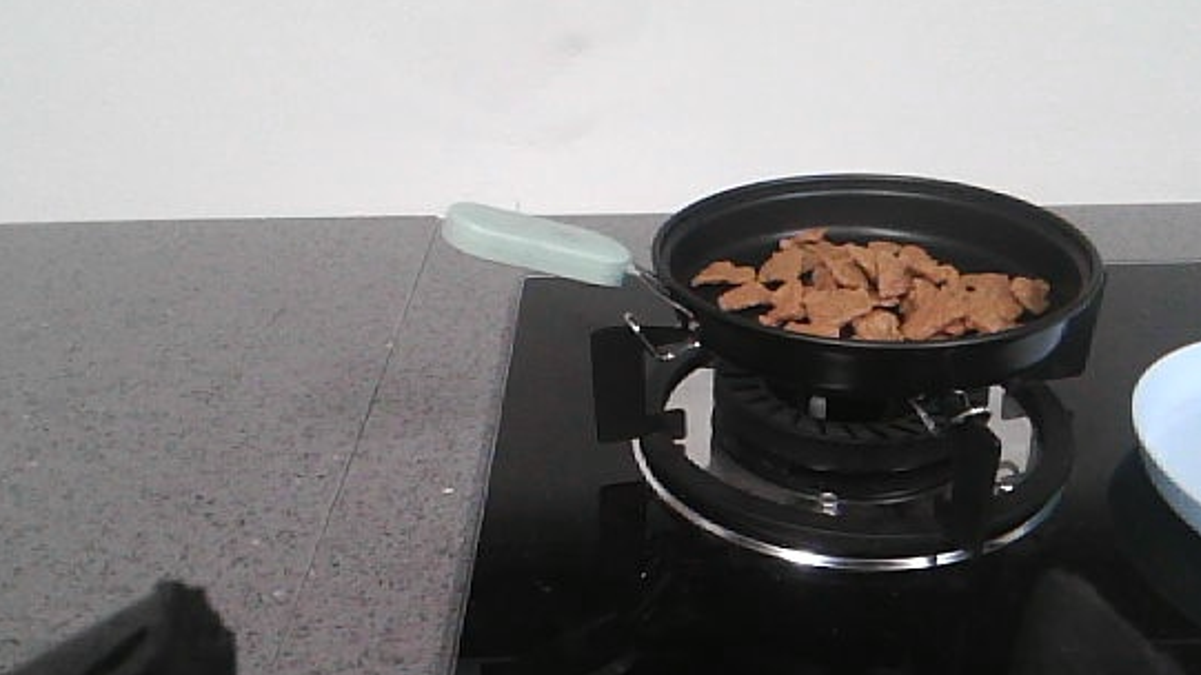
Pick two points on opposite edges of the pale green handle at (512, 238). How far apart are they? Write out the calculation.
Real span ~ 6.5 cm
Endpoints: (442, 222), (630, 265)
Apparent span = sqrt((630 - 442)**2 + (265 - 222)**2) = 193 px
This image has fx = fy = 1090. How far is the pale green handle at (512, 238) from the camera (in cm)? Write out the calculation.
Depth = focal length * real span / apparent span = 1090 * 6.5 / 193 = 36.7 cm
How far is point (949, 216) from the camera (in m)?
0.469
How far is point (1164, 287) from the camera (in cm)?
58.0
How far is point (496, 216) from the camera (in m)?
0.369
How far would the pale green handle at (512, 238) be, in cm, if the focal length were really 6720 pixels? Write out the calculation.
Depth = focal length * real span / apparent span = 6720 * 6.5 / 193 = 226.3 cm
